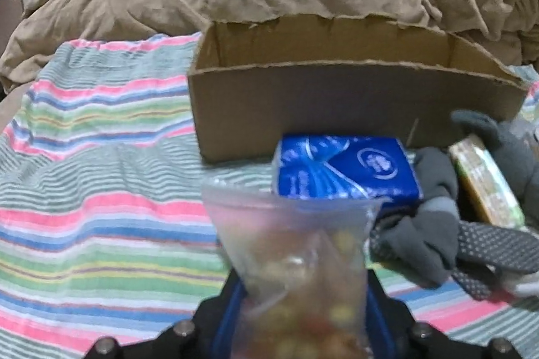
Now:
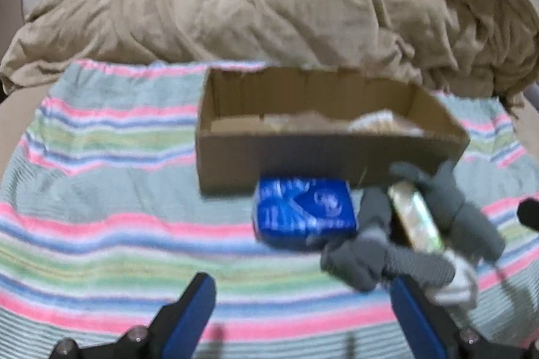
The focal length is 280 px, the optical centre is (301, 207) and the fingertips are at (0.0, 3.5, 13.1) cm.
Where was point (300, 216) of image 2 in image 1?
[339, 183]
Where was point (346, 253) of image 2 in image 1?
[410, 232]
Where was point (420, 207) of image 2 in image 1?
[493, 169]
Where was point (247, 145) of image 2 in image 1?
[261, 88]
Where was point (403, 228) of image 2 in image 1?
[473, 198]
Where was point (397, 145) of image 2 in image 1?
[454, 90]
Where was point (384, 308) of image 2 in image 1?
[463, 307]
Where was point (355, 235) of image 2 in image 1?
[417, 207]
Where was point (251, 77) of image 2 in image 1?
[263, 27]
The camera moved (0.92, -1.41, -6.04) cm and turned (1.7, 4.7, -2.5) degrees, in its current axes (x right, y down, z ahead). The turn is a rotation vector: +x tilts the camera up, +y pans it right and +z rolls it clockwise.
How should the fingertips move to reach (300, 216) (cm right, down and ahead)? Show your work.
In image 1: (339, 183)
Lens distortion: small
Without the rotation = (339, 183) rotated by (-1.7, -4.7, 2.5) degrees = (317, 193)
Parallax in y = 193 - 216 = -23 px
Pixels from centre = 193 - 207 = -14 px
Depth = (focal length * move down - pixels from centre * move ahead) / parallax = (280 * (-1.41) - (-14) * (-6.04)) / (-23) = (-394.8 - 84.56) / (-23) = -479.36 / (-23) = 20.8 cm
Right of the camera = (x - centre x) * depth / focal length = (300 - 301) * 20.8 / 280 = -0.1 cm
Down from the camera = (y - centre y) * depth / focal length = (216 - 207) * 20.8 / 280 = 0.7 cm
From the fingertips = (right, down, depth) - fingertips = (-0.1, 0.7, 20.8) - (0.0, 3.5, 13.1) = (-0.1, -2.8, 7.7) cm
Between the fingers? no
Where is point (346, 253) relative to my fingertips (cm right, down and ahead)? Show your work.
In image 1: (410, 232)
Lens distortion: too large to triangulate
Estimated depth ≈ 18.8 cm
Right of the camera = (x - centre x) * depth / focal length = (346 - 301) * 18.8 / 280 = 3.0 cm
Down from the camera = (y - centre y) * depth / focal length = (253 - 207) * 18.8 / 280 = 3.1 cm
From the fingertips = (right, down, depth) - fingertips = (3.0, 3.1, 18.8) - (0.0, 3.5, 13.1) = (3.0, -0.4, 5.7) cm
Between the fingers? no
